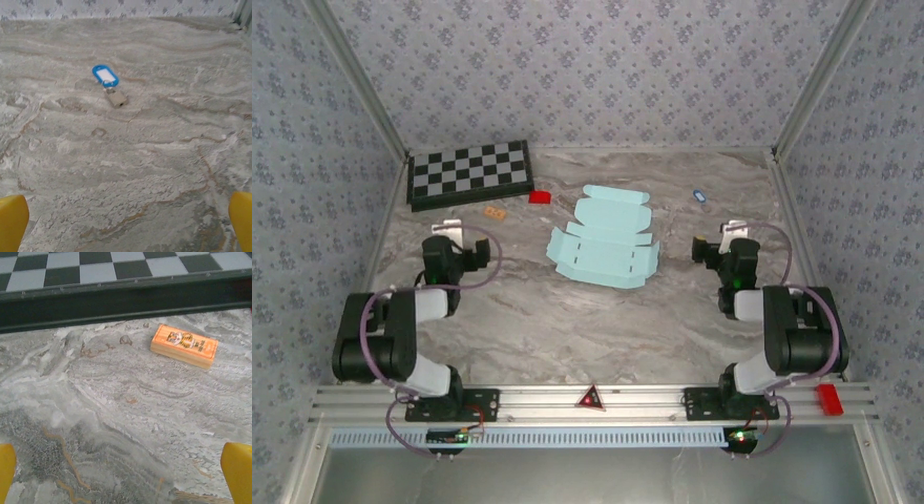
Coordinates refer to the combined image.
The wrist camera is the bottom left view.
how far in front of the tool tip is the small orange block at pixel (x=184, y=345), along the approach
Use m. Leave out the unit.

0.13

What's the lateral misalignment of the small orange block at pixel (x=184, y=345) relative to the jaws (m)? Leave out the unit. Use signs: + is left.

-0.07

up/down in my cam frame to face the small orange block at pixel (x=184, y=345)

up

